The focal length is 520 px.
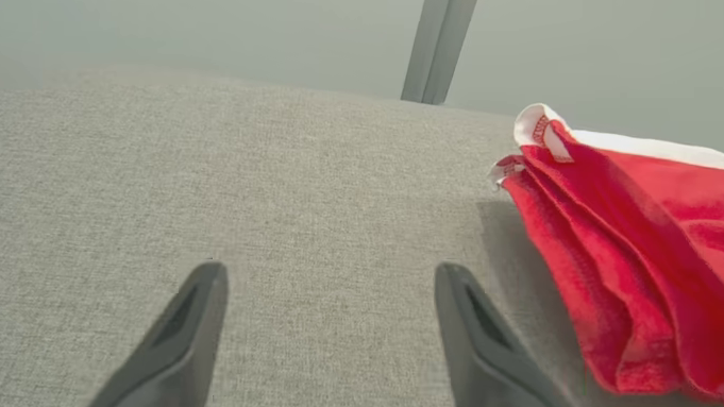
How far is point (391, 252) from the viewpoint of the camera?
255mm

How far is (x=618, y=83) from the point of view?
80.0 centimetres

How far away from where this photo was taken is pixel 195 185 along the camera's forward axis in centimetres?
27.0

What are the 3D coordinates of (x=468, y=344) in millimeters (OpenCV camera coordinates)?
(18, 23, 86)

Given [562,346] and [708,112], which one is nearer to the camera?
[562,346]

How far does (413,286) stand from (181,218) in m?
0.12

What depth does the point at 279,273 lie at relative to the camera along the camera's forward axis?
22.7 cm

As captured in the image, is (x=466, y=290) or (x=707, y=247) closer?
(x=466, y=290)

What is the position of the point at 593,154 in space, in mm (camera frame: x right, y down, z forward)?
(99, -21, 231)

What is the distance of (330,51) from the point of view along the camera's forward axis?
729 mm

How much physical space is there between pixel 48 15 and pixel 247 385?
0.69 metres

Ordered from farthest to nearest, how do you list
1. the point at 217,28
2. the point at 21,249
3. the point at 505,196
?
the point at 217,28, the point at 505,196, the point at 21,249

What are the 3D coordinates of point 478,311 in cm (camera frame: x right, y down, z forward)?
(2.1, 1.9, 9.3)

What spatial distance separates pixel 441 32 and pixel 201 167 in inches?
21.08

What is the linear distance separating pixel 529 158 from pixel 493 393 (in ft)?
0.61

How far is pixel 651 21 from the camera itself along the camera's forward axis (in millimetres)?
753

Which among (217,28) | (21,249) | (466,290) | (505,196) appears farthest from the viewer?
(217,28)

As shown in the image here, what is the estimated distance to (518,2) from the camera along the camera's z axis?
28.54 inches

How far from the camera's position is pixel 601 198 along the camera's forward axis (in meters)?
0.23

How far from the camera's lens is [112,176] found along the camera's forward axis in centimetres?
26.4

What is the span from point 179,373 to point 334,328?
0.14 metres

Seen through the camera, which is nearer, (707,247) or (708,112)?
(707,247)

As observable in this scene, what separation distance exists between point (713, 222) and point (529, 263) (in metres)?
0.08
